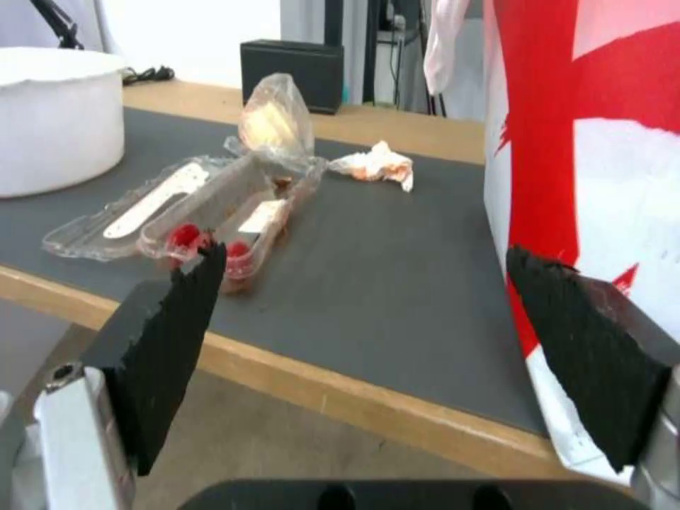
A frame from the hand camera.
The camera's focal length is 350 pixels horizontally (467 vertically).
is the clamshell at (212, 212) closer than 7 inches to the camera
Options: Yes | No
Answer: No
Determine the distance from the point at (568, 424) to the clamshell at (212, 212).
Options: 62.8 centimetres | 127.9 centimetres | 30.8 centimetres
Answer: 30.8 centimetres
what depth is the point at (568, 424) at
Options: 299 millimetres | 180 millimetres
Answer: 180 millimetres
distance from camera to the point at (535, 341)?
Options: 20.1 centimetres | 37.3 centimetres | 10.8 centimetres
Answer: 20.1 centimetres
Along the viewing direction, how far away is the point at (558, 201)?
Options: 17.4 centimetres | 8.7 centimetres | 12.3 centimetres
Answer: 17.4 centimetres
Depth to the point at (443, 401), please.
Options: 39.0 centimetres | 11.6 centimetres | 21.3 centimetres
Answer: 21.3 centimetres
